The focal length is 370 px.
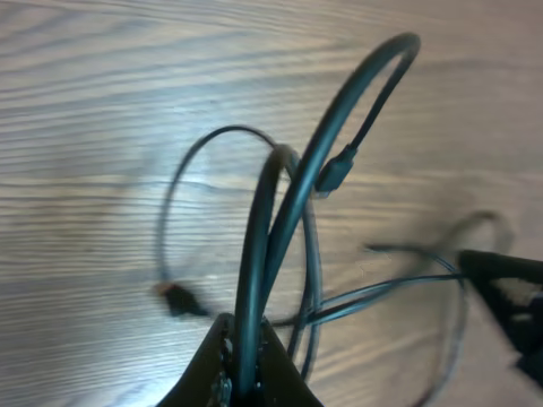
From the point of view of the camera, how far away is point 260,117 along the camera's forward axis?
0.312 metres

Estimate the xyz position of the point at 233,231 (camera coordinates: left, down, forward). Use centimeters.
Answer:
(3.2, 2.3, 30.7)

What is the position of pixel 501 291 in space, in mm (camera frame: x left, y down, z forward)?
(-172, 66, 284)

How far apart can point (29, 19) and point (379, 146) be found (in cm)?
30.4

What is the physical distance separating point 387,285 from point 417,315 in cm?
5.3

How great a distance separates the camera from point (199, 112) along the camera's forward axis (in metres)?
0.292

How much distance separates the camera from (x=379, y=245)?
1.197ft

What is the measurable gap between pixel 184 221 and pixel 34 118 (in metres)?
0.130

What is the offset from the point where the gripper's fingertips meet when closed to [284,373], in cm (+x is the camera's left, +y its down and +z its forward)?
(-0.9, -0.5, -3.1)

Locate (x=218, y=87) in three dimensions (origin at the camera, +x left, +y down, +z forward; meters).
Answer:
(0.043, -0.094, 0.297)

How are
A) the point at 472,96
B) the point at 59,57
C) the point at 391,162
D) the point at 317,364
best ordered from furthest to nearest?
the point at 472,96, the point at 391,162, the point at 317,364, the point at 59,57

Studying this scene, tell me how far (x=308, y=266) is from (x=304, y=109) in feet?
0.461

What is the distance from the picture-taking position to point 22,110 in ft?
0.798

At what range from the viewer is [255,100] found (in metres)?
0.310

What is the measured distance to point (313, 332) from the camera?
1.117ft

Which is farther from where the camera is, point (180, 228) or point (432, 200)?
point (432, 200)

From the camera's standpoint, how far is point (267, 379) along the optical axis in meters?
0.062

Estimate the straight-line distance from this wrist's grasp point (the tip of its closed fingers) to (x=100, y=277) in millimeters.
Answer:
212

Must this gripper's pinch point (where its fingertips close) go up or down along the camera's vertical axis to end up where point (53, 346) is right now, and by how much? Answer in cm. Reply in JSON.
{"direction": "down", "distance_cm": 7.1}

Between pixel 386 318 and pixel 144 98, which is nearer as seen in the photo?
pixel 144 98

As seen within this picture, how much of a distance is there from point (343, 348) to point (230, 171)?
0.201 meters

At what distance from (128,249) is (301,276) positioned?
0.151 metres

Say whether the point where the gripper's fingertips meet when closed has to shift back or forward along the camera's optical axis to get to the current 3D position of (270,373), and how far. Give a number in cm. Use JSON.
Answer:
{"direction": "back", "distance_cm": 3.2}

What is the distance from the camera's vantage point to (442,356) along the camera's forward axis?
403 mm

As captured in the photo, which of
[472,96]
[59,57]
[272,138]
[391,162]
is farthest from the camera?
[472,96]

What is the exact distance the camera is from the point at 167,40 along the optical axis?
0.280 metres
